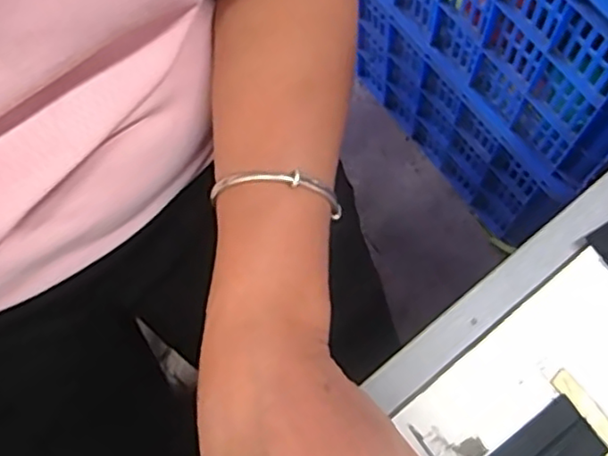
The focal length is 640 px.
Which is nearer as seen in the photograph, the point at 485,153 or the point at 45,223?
the point at 45,223

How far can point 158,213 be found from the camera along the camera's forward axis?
0.379 m

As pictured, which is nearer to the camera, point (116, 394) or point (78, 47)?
point (78, 47)

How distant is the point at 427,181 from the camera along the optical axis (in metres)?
1.115

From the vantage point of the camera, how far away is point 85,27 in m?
0.245

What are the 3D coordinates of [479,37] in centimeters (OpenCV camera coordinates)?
(20.8, -22.6, 73.0)

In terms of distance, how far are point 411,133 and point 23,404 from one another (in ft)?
2.574

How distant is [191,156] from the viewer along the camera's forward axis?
0.365 meters

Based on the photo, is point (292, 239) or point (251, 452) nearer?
point (251, 452)

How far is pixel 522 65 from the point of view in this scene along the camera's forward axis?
28.18 inches

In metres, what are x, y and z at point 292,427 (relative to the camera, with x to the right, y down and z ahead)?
(-0.003, 0.073, 0.241)

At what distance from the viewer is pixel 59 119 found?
0.296m

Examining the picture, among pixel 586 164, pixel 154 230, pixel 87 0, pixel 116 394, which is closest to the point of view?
pixel 87 0

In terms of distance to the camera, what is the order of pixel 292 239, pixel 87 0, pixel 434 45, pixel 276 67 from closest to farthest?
pixel 87 0, pixel 292 239, pixel 276 67, pixel 434 45

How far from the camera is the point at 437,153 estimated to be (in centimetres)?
109.7

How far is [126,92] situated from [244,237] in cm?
9.0

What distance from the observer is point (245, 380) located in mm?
255

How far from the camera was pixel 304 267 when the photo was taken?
29.3 centimetres

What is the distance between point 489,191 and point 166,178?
71.6cm

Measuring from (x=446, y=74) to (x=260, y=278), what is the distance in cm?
64.5

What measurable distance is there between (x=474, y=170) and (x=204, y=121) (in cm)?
70.9

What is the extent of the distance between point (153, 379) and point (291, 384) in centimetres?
28.9

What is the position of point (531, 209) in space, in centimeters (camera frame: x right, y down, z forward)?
(33.0, -2.7, 89.4)
